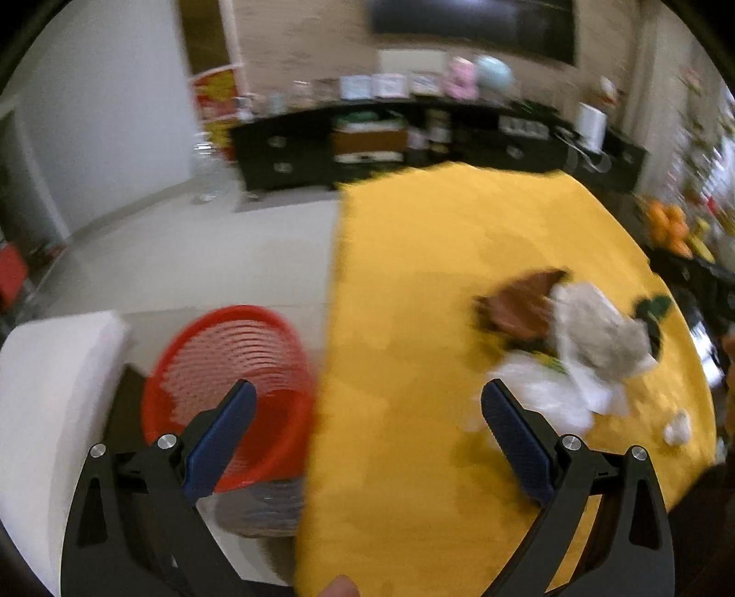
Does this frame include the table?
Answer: yes
